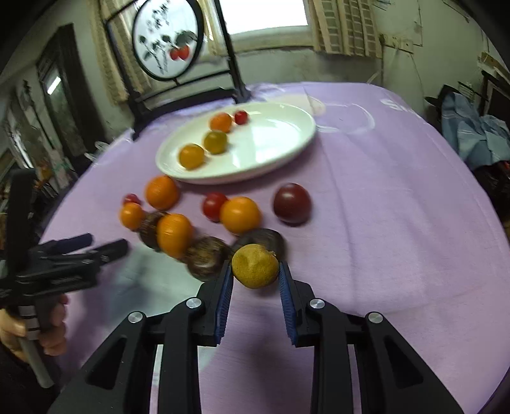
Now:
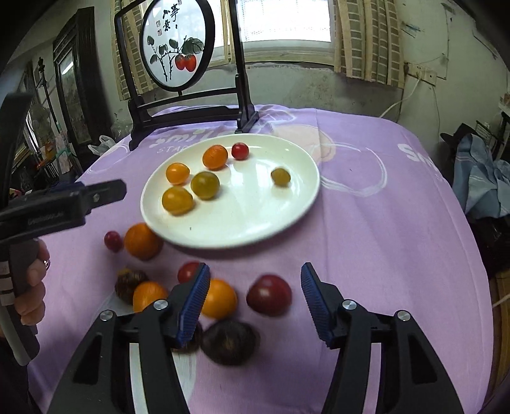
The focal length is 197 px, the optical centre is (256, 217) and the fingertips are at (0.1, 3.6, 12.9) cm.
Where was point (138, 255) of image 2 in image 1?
[159, 205]
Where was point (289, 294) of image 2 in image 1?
[309, 196]
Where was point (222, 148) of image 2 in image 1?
[225, 115]
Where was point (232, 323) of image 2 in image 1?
[259, 231]
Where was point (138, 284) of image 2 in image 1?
[162, 217]
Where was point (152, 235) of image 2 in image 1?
[172, 182]
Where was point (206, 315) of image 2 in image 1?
[232, 232]
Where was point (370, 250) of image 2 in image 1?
[369, 169]
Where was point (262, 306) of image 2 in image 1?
[287, 208]
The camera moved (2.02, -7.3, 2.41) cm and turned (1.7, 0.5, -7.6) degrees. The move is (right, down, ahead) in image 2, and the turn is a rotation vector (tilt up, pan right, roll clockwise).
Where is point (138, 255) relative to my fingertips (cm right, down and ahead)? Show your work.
Match in image 1: (159, 205)
Lens distortion: too large to triangulate
Depth by eye ≈ 20.1 cm
Right of the camera ≈ -14.0 cm
Down from the camera ≈ 4.6 cm
Offset = (right, down, depth) - fingertips = (-14.0, 4.6, 20.1) - (0.1, 3.6, 12.9) = (-14.1, 1.0, 7.2) cm
Between the fingers? no
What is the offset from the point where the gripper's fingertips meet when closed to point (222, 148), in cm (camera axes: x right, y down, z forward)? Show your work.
Match in image 1: (225, 115)
Lens distortion: too large to triangulate
Depth by eye ≈ 30.6 cm
Right of the camera ≈ -5.5 cm
Down from the camera ≈ -11.3 cm
Offset = (right, down, depth) - fingertips = (-5.5, -11.3, 30.6) - (0.1, 3.6, 12.9) = (-5.6, -14.9, 17.7) cm
Between the fingers? no
